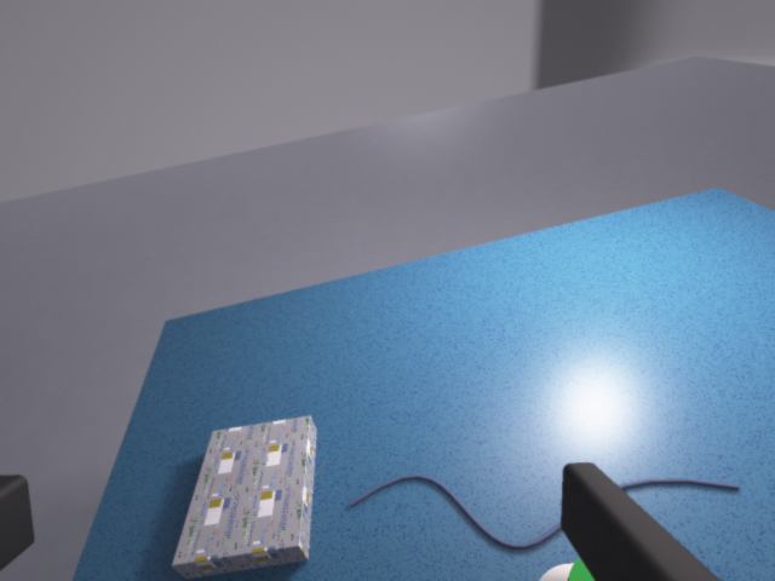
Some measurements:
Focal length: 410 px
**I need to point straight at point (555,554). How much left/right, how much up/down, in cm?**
17.0 centimeters right; 22.1 centimeters down

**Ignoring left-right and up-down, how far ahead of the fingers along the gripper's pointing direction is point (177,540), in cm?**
31.7 centimeters

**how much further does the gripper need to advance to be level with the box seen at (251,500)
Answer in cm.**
31.0 centimeters

